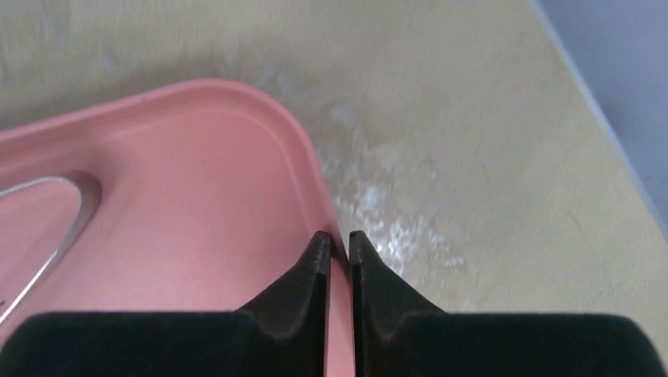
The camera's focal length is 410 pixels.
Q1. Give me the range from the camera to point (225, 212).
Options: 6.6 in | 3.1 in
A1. 6.6 in

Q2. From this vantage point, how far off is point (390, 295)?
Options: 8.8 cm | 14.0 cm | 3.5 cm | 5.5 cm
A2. 8.8 cm

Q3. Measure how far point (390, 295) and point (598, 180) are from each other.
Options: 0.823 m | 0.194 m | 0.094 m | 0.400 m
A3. 0.194 m

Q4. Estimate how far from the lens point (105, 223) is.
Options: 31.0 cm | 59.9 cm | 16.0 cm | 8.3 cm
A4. 16.0 cm

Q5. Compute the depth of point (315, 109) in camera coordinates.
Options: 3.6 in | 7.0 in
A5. 7.0 in

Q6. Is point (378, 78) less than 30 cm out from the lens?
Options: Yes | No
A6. Yes

